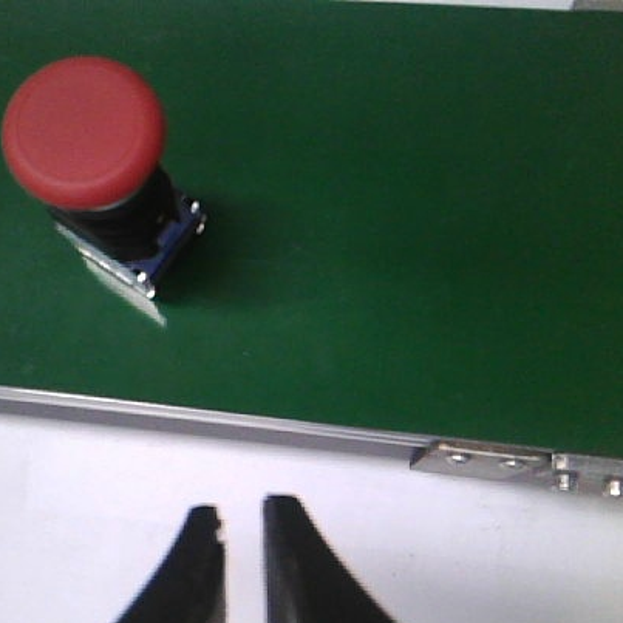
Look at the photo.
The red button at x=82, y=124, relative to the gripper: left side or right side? Left.
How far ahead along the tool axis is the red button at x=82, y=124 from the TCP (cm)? Around 8 centimetres.
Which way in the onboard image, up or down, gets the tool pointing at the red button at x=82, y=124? Up.
